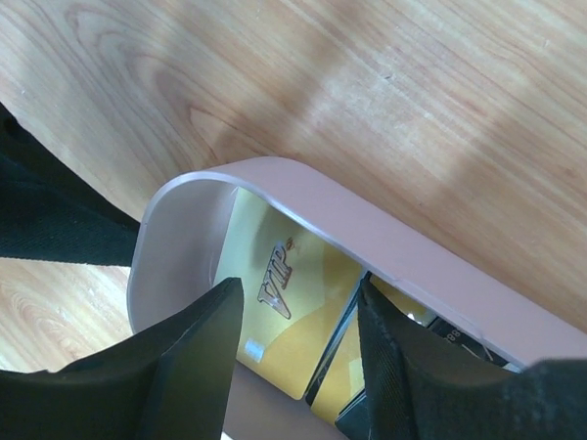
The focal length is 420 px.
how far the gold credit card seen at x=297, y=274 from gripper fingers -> 9 mm, roughly.
